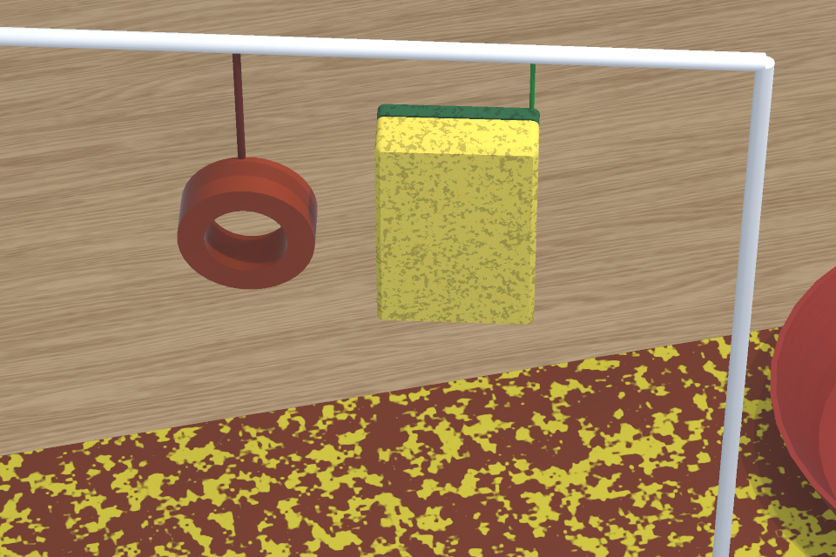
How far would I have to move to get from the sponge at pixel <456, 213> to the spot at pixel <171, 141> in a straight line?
6.1 feet
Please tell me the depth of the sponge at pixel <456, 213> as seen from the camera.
4.3 feet
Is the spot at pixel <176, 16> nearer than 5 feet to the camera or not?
no
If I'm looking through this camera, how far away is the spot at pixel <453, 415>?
5.8 feet
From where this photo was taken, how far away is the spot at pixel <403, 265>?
4.4 feet
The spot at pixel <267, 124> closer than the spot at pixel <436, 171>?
no
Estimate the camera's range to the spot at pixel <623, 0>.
10.8 feet
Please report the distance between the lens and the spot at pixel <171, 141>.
10.4 feet
